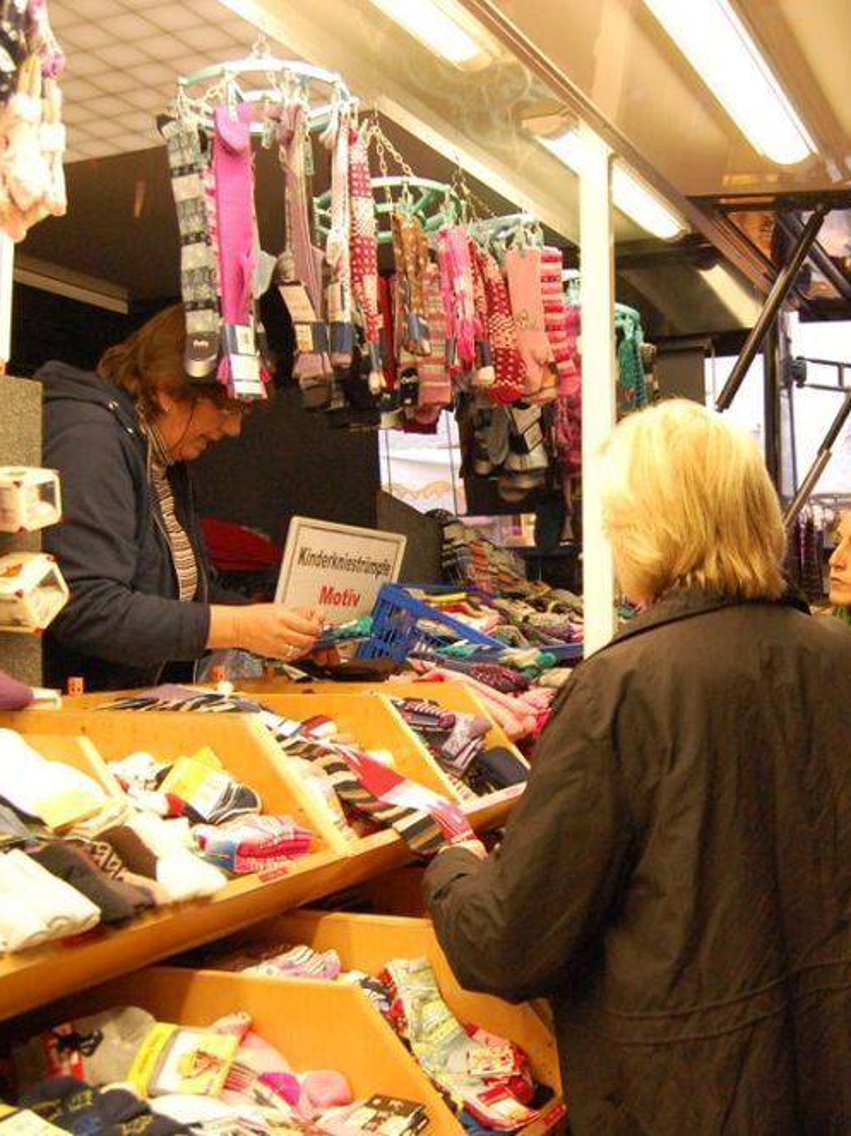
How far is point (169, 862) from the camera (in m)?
1.67
